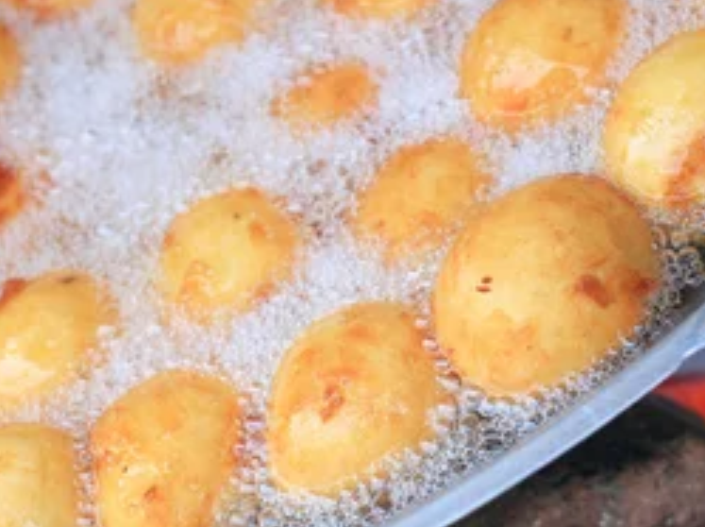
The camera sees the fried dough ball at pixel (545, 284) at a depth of 52.4 centimeters.
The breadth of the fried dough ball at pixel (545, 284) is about 4.0 centimeters.
